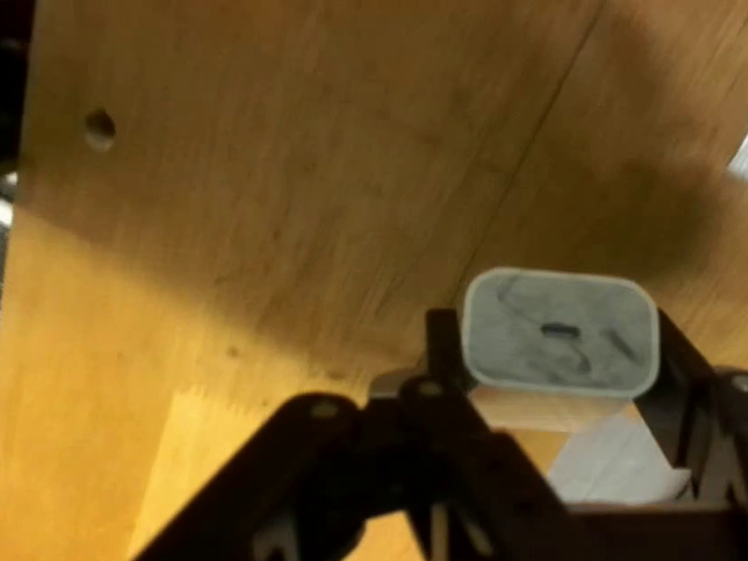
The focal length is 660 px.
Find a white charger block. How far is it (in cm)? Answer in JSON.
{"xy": [561, 329], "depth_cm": 14.6}
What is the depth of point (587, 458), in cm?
23.7
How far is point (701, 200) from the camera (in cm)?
19.0
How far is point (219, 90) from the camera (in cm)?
19.0
